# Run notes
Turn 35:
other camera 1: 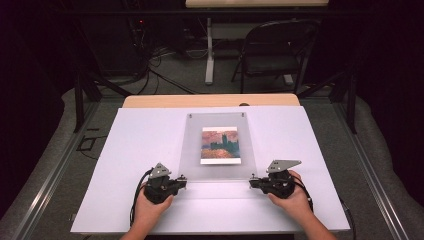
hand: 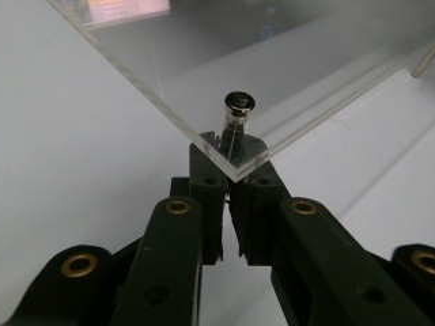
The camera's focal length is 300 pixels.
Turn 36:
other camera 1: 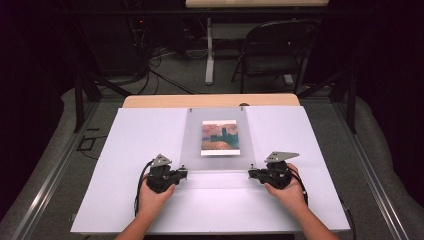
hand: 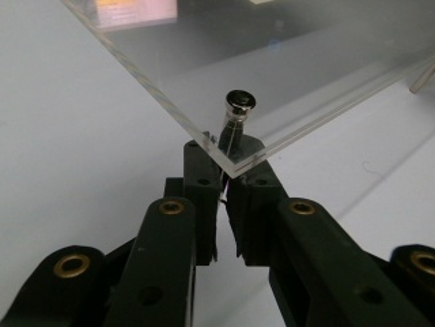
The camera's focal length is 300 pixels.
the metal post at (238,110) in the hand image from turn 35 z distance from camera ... 8.4 cm.
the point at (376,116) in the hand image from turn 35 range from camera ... 19.9 cm.
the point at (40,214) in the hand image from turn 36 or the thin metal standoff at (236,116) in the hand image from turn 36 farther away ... The point at (40,214) in the hand image from turn 36.
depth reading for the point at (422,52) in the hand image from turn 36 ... 28.1 cm.
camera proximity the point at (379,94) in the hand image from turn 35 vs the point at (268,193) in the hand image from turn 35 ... The point at (268,193) in the hand image from turn 35.
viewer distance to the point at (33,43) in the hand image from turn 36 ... 15.3 cm.
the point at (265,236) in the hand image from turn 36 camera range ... 8.2 cm.
